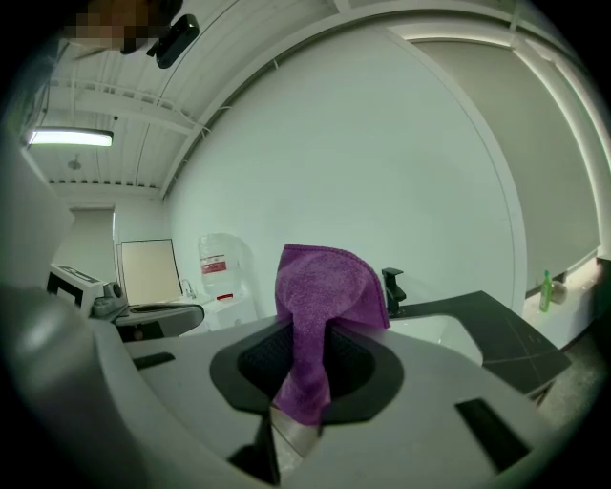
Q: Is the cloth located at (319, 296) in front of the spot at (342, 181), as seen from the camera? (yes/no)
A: Yes
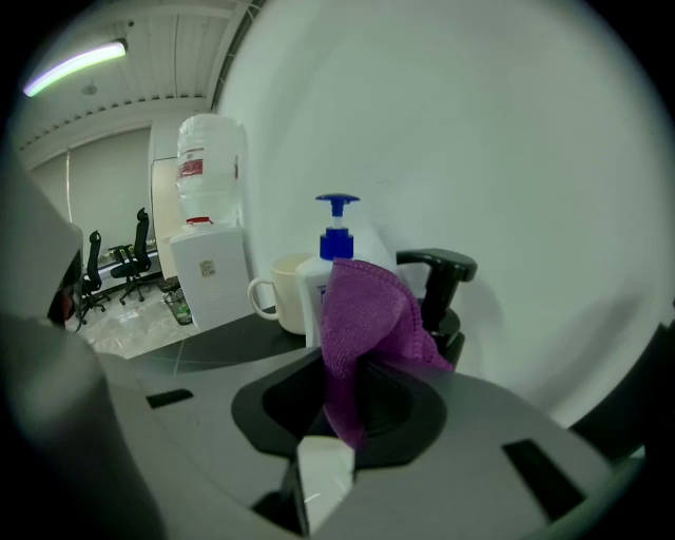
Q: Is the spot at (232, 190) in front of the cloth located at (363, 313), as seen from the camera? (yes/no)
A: No
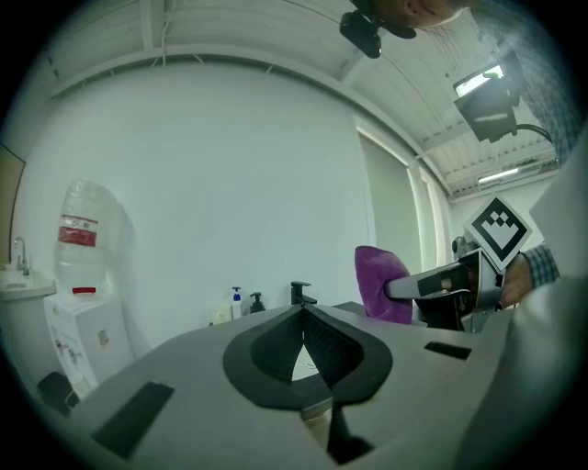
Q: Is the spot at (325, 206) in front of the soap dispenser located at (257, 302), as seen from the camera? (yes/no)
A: No
